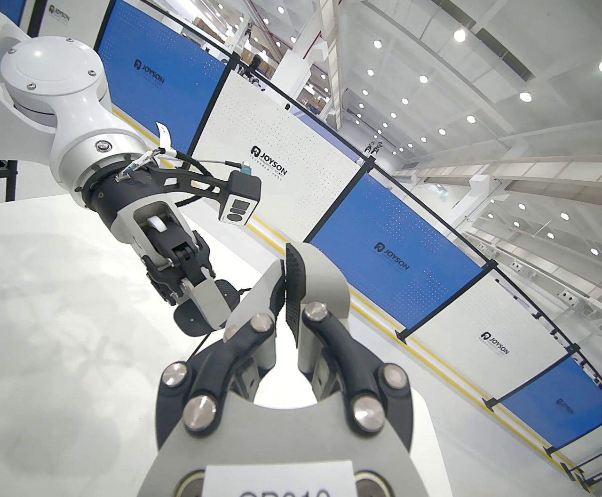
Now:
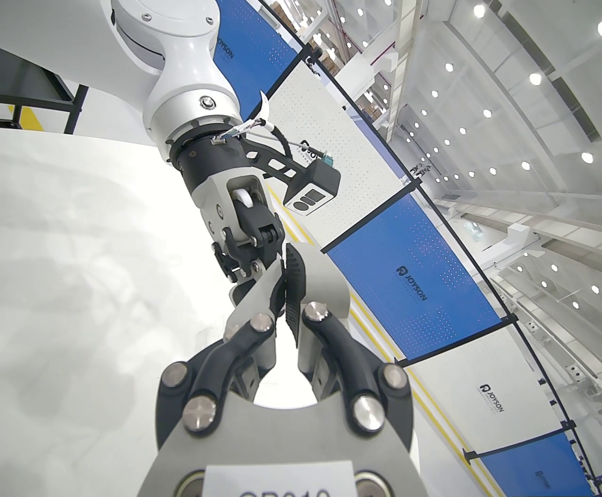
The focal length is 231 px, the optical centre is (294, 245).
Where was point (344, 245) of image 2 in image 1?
[319, 237]
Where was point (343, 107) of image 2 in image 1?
[286, 106]
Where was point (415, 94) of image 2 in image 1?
[352, 77]
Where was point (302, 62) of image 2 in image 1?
[233, 72]
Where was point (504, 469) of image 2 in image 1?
[527, 407]
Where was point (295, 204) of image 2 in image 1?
[229, 216]
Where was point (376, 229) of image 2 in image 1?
[346, 215]
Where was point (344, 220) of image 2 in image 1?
[314, 213]
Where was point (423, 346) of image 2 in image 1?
[419, 312]
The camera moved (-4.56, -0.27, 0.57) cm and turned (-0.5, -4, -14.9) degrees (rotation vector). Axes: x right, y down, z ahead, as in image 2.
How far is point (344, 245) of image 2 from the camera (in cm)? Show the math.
Same point in image 1: (319, 237)
Lens distortion: small
Corrected for the turn = (319, 237) rotated by (0.5, 4, 14.9) degrees = (337, 244)
Disparity in x = 337 - 344 = -7 px, too small to triangulate
Depth by eye: about 174.1 cm
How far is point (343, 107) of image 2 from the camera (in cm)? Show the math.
Same point in image 1: (286, 106)
Lens distortion: small
Corrected for the turn = (286, 106) rotated by (0.5, 4, 14.9) degrees = (339, 107)
Disparity in x = 339 - 343 = -4 px, too small to triangulate
Depth by eye: about 155.3 cm
